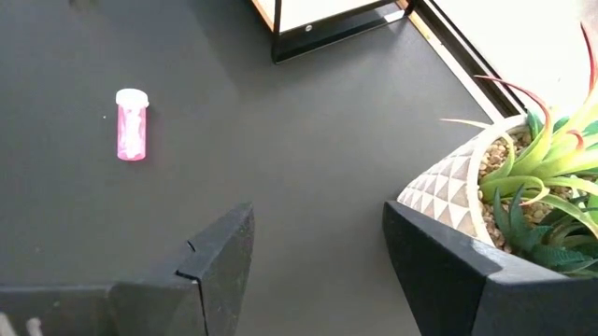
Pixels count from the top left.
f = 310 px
> To look directly at the plant pot near column 439, row 194, should a person sharing the camera's viewpoint turn right or left?
right
> Splitting the photo down the middle, which half would be wrong to throw away if the part of the plant pot near column 439, row 194 is needed, right or left?
right
> If an object sitting exactly at the photo's centre swapped places with the pink bottle near column 132, row 97, which way would that object move, left or right?
left
> If the camera were level and pointing due north, would the pink bottle near column 132, row 97 be toward the east or west?
west
